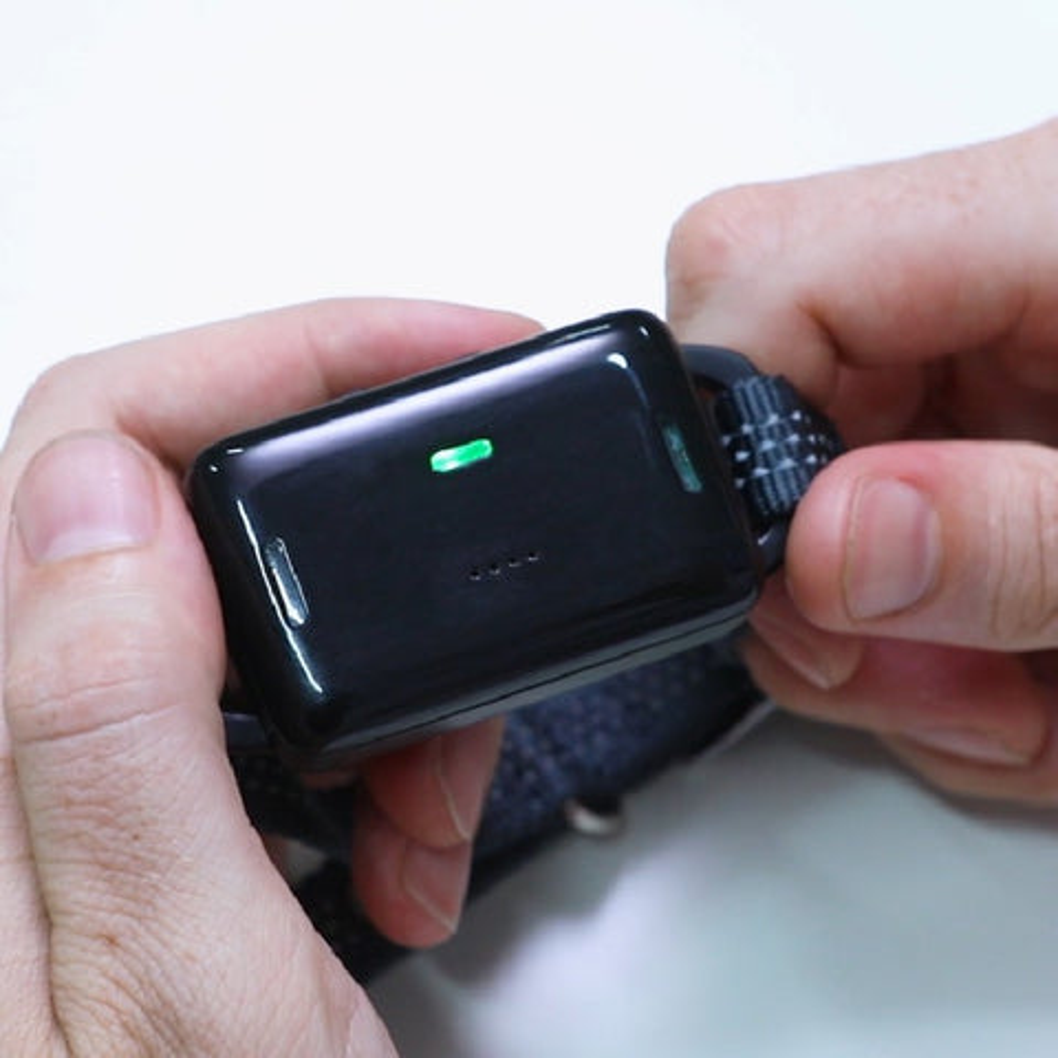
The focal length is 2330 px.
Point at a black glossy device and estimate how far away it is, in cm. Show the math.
Position in the image: (472, 536)
Opposite edges: (225, 616), (724, 457)
Size in the image = sqrt((724 - 225)**2 + (616 - 457)**2) = 524 px
Physical size ~ 6.6 cm
Distance from the camera = focal length * physical size / size in the image = 2330 * 6.6 / 524 = 29.3 cm
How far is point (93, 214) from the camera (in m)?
0.407
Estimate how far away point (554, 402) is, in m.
0.296
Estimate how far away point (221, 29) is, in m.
0.423
